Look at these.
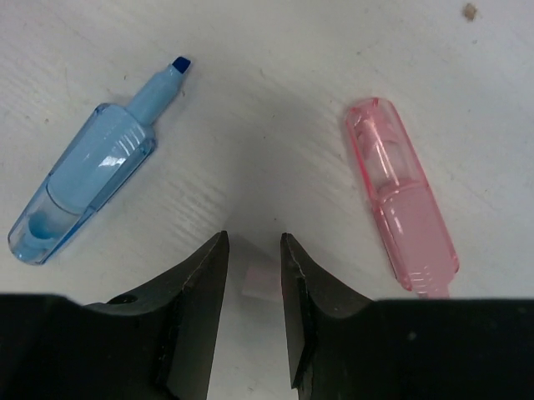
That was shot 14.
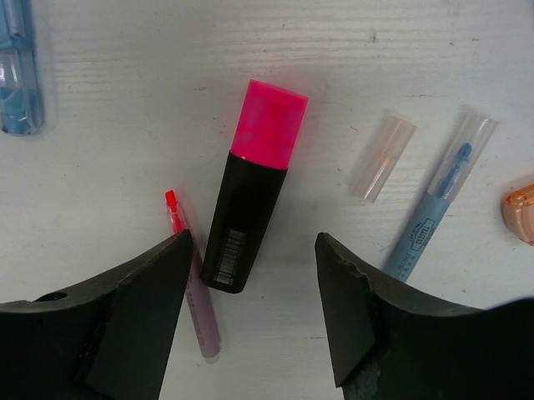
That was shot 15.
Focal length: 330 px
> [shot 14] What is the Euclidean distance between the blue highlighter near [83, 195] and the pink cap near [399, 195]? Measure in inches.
around 5.2 inches
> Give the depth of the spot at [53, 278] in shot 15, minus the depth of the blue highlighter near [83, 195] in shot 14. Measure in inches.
2.2 inches
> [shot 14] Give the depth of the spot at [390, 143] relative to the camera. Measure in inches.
around 5.3 inches
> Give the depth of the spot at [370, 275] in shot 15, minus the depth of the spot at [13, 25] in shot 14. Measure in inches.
-1.5 inches
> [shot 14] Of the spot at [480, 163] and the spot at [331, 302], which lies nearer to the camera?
the spot at [331, 302]
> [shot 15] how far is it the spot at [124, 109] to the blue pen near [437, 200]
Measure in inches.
around 6.0 inches
